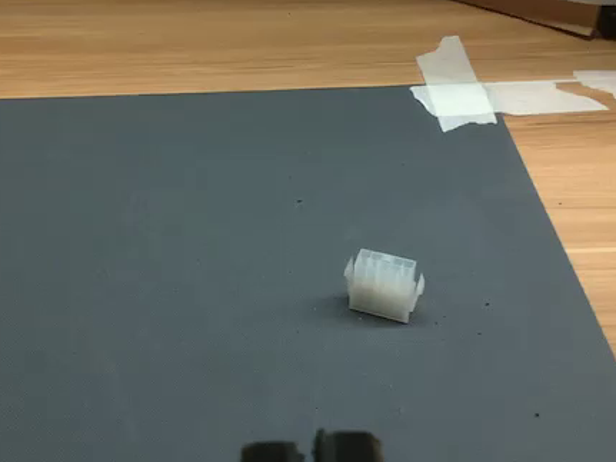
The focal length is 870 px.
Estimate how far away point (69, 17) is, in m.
0.552
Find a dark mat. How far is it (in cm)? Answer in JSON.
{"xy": [105, 283], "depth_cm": 36.3}
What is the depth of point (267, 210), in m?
0.399
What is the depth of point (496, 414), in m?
0.311
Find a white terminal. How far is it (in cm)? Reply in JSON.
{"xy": [385, 286], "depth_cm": 33.6}
